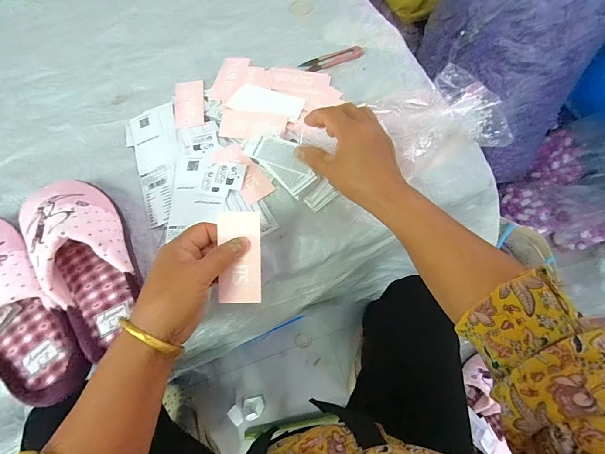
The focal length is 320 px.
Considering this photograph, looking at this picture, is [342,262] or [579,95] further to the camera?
[579,95]

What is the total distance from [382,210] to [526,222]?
812 millimetres

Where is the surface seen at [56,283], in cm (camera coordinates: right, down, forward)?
(-26.0, 6.0, 33.9)

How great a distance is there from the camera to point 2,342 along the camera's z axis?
0.338 meters

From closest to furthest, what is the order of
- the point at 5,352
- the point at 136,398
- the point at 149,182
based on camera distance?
the point at 136,398 < the point at 5,352 < the point at 149,182

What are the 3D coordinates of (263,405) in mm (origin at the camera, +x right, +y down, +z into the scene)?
(-98, 440, 792)

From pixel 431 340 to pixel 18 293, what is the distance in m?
0.535

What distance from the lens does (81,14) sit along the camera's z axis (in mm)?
548

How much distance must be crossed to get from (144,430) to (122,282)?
0.157 m

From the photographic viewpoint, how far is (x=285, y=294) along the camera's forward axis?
46.0 cm

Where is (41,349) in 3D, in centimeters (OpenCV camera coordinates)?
(-27.3, 12.8, 33.6)

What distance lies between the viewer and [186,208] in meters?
0.418

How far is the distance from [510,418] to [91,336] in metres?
0.399

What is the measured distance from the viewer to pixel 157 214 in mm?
421

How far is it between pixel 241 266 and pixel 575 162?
102.0 cm

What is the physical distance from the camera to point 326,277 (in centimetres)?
46.1

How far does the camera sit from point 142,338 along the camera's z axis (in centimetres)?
26.9

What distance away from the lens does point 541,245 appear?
0.736m

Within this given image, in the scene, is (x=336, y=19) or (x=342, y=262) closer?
(x=342, y=262)

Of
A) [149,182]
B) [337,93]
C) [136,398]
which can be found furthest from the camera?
[337,93]

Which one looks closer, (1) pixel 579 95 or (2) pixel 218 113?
(2) pixel 218 113

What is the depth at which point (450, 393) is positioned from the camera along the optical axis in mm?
478

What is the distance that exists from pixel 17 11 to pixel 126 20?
0.619 ft
